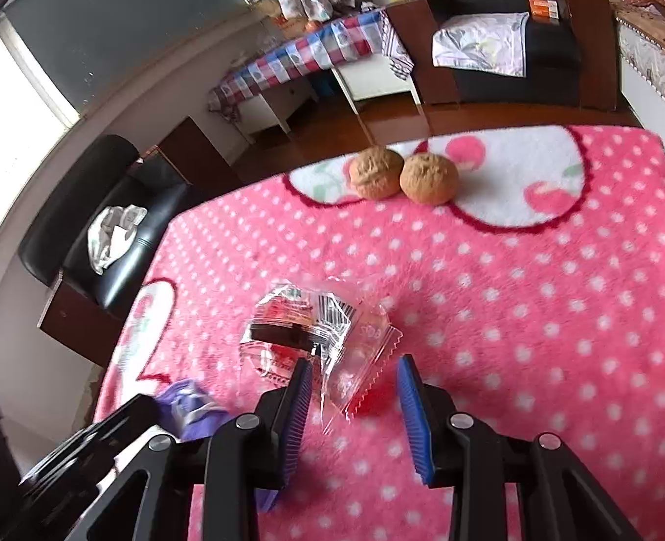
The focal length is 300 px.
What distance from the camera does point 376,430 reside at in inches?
4.89

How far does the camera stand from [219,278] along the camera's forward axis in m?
0.249

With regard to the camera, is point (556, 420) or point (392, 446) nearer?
point (556, 420)

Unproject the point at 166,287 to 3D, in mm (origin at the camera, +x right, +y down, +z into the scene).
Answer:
(-179, 16, 291)

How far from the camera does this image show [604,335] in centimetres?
9.3

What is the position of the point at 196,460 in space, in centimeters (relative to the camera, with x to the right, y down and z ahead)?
(-3.9, 5.1, 6.5)

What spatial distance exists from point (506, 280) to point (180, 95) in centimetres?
206.7

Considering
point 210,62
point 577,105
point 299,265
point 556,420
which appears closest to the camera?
point 556,420

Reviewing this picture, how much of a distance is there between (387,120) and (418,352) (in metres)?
1.459

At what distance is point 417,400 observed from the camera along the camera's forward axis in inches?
3.39

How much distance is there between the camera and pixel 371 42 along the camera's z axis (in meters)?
1.071

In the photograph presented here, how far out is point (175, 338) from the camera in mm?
235

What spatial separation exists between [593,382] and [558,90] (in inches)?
51.95

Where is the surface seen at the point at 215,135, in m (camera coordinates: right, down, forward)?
(-0.802, -0.918, 1.802)

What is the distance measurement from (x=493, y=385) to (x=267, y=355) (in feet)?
0.350

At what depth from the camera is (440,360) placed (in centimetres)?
13.0

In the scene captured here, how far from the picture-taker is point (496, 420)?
101mm

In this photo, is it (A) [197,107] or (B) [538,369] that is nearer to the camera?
(B) [538,369]

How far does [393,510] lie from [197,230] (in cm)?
32.0

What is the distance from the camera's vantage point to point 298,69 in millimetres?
1335

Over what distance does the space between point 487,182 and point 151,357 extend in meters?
0.312

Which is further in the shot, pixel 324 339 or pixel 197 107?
pixel 197 107

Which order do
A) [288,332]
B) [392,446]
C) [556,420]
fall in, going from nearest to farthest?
1. [556,420]
2. [392,446]
3. [288,332]
